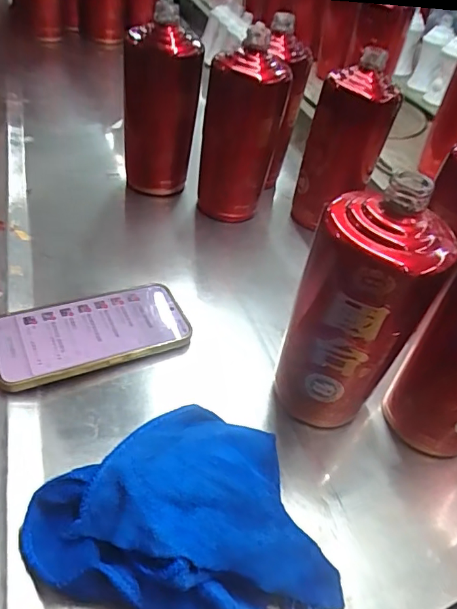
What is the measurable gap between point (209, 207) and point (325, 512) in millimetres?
363

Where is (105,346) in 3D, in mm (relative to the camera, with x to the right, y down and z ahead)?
(-101, 35, 395)

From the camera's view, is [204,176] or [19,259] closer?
[19,259]

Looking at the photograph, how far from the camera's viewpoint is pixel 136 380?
39.2 cm

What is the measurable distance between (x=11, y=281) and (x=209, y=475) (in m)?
0.274

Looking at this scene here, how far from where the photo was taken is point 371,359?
0.316m

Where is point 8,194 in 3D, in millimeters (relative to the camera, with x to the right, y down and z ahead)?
(-251, -126, 551)

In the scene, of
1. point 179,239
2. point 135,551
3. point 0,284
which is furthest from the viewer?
point 179,239

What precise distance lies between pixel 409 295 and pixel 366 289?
26 mm

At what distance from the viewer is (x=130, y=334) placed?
40.9cm

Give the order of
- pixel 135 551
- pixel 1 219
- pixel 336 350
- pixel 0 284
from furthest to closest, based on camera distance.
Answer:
1. pixel 1 219
2. pixel 0 284
3. pixel 336 350
4. pixel 135 551

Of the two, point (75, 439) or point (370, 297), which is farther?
point (75, 439)

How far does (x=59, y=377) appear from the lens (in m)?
0.369

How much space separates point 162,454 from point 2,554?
108 millimetres

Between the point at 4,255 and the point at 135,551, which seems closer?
the point at 135,551

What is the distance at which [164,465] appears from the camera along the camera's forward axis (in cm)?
29.9

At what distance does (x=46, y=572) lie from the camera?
0.273 m

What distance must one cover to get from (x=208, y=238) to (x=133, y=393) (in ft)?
0.730

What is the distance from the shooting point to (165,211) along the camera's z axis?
600mm

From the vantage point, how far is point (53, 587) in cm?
26.9

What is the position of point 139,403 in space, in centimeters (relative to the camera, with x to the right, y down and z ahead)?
(-7.0, 7.7, 37.5)

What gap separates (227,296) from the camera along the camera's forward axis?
0.474 meters

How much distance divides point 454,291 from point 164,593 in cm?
25.3
